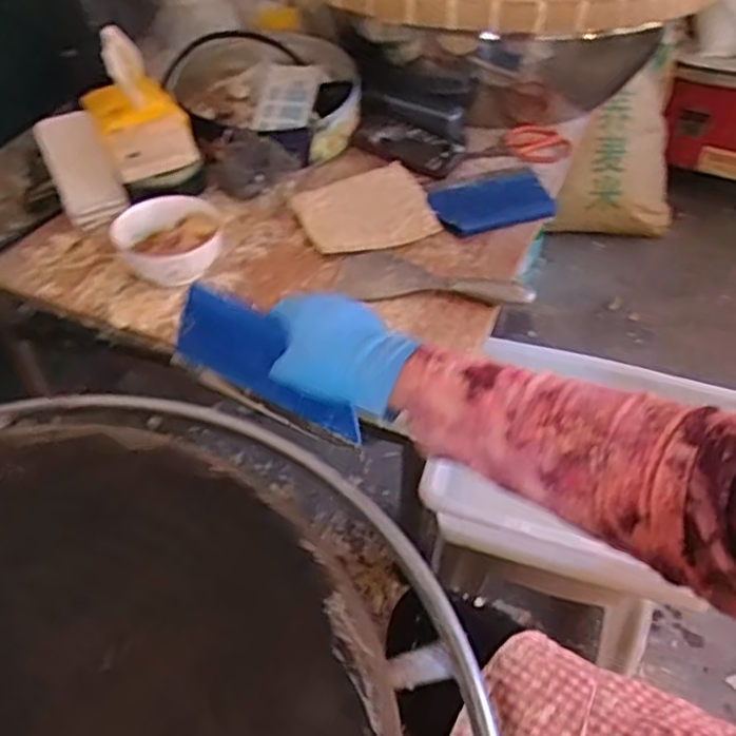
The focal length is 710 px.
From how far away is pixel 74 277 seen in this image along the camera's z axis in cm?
81.8

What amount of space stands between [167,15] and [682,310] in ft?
4.011

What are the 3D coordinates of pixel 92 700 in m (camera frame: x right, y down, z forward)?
(-0.181, 0.218, 0.467)

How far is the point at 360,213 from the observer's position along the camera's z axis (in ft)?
2.991

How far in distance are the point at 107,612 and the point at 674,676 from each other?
2.891 feet

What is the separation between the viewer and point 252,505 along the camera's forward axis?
0.580m

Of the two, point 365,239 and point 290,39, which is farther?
point 290,39

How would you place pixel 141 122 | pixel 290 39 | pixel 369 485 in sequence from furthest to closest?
pixel 369 485 > pixel 290 39 > pixel 141 122

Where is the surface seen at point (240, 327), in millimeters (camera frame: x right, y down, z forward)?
(-102, -33, 572)

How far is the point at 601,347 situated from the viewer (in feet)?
5.274

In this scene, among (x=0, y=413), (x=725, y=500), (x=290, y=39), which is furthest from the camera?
(x=290, y=39)

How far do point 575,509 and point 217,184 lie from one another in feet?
2.477

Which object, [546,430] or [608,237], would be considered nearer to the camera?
[546,430]

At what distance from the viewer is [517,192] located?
0.938 metres

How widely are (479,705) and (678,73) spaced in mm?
1579

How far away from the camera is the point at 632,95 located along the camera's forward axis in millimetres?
1649

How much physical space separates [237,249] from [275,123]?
0.814 ft

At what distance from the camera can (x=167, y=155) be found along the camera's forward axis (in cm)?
88.7

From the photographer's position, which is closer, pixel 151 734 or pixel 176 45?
pixel 151 734

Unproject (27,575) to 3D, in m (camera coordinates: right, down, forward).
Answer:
(-0.262, 0.160, 0.549)

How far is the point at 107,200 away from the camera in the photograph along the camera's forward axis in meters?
0.909

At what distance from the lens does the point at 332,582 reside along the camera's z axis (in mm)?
535

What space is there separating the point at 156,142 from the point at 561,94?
602mm
